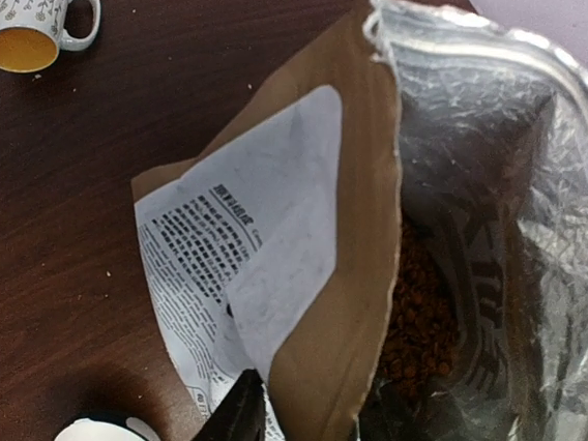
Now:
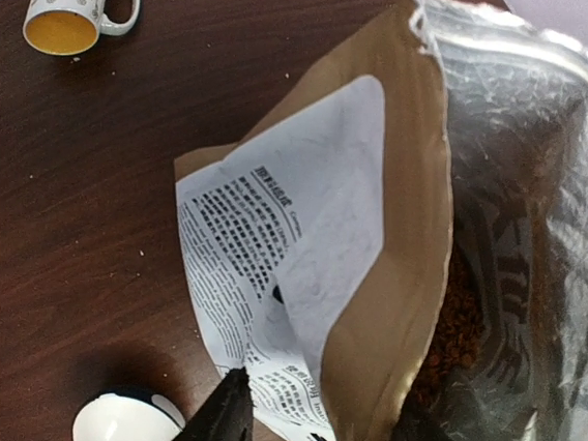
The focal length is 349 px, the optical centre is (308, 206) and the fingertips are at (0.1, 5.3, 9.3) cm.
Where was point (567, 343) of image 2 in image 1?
[547, 345]
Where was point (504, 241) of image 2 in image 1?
[476, 246]
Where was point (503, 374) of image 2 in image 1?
[482, 380]
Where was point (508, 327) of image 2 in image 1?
[485, 332]
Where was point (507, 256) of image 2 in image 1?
[480, 260]
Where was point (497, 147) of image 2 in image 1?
[464, 151]
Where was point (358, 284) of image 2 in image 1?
[306, 307]
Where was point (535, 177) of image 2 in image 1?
[505, 178]
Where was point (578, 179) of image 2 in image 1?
[549, 178]
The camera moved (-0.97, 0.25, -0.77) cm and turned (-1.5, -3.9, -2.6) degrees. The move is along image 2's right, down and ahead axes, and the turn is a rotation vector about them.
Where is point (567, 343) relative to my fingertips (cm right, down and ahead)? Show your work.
Same point in image 1: (547, 345)
Lens distortion: too large to triangulate
Depth ≈ 11.2 cm
Right of the camera ≈ 11.0 cm
Down from the camera ≈ 5.8 cm
Offset = (right, down, depth) - fingertips = (11.0, 5.8, 11.2) - (0.1, 5.3, 9.3) = (10.9, 0.5, 1.9) cm
Between the fingers? no
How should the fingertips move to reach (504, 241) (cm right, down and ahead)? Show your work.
Same point in image 1: (476, 246)
Lens distortion: too large to triangulate
Depth ≈ 18.4 cm
Right of the camera ≈ 11.6 cm
Down from the camera ≈ 2.1 cm
Offset = (right, down, depth) - fingertips = (11.6, 2.1, 18.4) - (0.1, 5.3, 9.3) = (11.5, -3.2, 9.1) cm
Between the fingers? no
